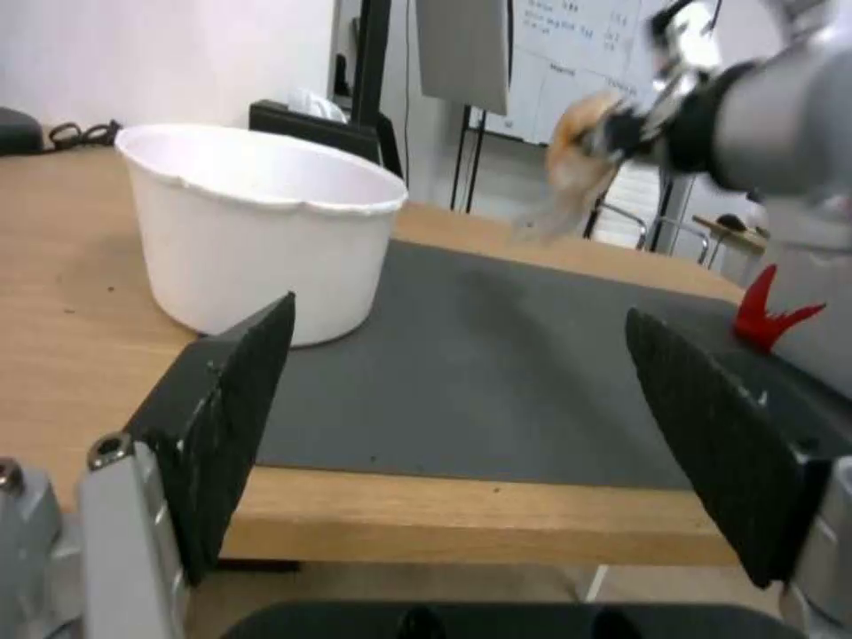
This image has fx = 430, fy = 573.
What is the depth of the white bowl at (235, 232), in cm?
30.7
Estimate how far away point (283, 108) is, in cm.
66.6
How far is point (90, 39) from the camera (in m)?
0.67
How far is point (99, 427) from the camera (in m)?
0.24
